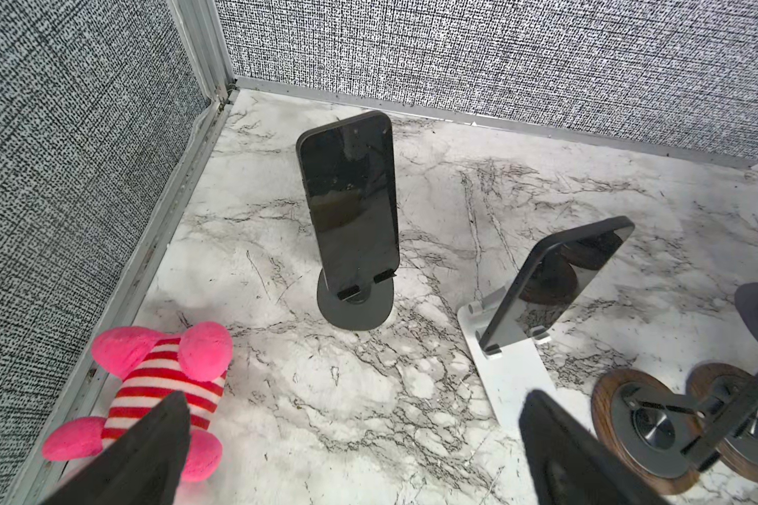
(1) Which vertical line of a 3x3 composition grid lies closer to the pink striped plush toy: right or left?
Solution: left
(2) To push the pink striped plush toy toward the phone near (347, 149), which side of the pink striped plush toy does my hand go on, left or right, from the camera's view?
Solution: left
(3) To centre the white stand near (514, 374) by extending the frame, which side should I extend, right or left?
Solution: right
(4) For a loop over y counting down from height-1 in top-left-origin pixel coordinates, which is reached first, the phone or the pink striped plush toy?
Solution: the pink striped plush toy
